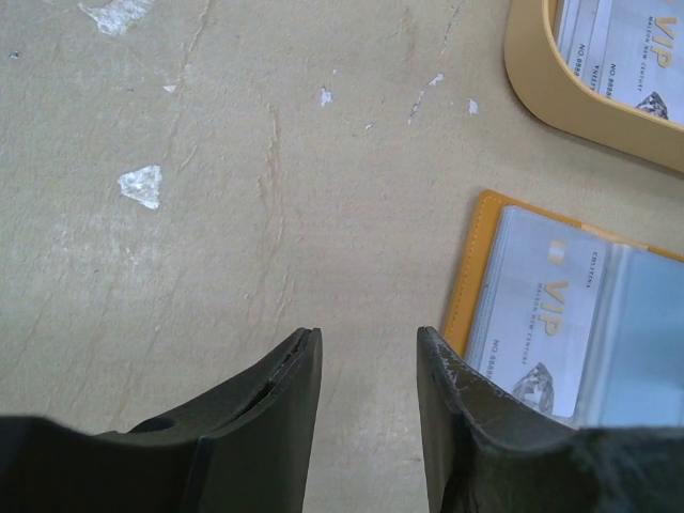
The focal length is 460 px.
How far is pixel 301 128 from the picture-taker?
0.204m

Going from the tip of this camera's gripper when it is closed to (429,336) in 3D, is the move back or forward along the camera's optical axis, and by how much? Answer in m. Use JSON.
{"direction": "back", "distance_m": 0.018}

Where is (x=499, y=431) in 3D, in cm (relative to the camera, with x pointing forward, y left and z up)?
(6.6, -2.4, -2.6)

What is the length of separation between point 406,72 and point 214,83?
8.6 cm

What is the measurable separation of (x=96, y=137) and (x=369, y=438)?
0.168m

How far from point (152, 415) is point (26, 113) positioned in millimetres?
126

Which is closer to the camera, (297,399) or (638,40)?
(297,399)

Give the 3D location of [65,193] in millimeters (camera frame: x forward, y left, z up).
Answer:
(189, 106, 24)

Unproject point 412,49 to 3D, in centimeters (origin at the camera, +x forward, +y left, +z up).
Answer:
(21.3, -3.3, 9.7)

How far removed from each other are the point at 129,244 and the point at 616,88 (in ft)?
0.736

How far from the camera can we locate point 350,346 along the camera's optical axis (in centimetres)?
20.3

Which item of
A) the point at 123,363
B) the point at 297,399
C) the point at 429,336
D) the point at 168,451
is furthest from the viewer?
the point at 123,363

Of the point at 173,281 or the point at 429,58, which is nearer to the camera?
the point at 173,281

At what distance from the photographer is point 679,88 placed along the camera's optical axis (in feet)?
0.677

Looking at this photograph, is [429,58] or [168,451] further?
[429,58]

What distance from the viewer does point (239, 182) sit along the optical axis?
19.9cm

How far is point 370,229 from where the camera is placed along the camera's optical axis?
0.678 ft

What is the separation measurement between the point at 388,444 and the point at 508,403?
135 mm

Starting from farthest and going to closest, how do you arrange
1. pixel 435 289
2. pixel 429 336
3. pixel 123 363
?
pixel 435 289 → pixel 123 363 → pixel 429 336

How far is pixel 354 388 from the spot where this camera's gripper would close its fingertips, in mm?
63

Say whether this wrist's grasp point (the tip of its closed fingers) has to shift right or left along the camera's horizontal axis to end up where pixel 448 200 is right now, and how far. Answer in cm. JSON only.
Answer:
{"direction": "right", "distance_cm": 4.2}

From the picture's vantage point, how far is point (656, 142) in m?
0.199

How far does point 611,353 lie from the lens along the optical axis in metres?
0.211

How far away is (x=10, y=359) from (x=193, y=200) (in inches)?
3.50

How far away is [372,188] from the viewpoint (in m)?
0.208

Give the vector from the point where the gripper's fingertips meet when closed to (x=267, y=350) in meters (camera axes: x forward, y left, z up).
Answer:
(0.050, 0.039, -0.013)

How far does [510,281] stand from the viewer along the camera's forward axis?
20.4cm
